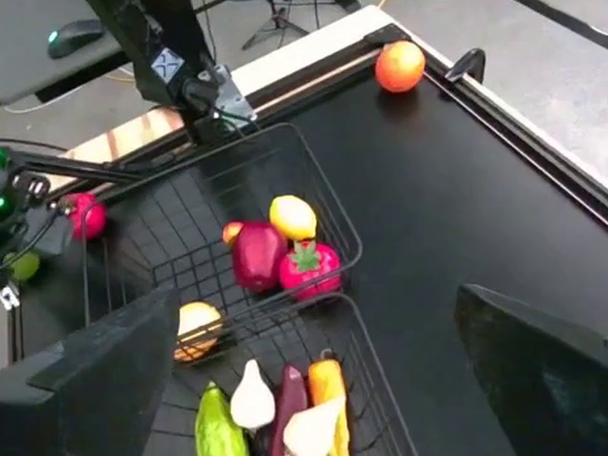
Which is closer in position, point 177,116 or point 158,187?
point 158,187

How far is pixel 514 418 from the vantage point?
0.284ft

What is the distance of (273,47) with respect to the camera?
89.89 inches

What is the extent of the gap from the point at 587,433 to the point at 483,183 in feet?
1.816

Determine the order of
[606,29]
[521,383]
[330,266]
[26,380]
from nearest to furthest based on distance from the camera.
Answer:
1. [26,380]
2. [521,383]
3. [330,266]
4. [606,29]

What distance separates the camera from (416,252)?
539mm

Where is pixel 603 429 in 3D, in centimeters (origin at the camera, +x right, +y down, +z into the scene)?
(4.5, 3.1, 6.6)

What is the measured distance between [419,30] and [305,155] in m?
1.908

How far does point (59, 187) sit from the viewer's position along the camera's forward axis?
0.710m

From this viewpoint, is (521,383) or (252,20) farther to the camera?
(252,20)

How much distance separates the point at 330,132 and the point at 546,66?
1674 mm

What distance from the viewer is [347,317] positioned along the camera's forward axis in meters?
0.507

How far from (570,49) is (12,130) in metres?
2.887

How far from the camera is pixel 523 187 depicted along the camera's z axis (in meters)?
0.564

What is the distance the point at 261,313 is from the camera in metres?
0.528

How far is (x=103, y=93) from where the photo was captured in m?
2.357

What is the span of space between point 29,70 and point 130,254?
0.587m

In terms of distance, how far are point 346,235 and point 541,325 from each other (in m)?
0.492

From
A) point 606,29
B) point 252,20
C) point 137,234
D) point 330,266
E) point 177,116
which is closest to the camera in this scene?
point 330,266

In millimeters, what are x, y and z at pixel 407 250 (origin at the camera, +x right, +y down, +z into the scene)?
(130, 28, 544)

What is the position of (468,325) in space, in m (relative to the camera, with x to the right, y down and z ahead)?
(0.039, 0.023, 0.103)

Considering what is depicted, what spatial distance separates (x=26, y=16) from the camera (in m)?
1.077

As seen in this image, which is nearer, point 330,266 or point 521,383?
point 521,383
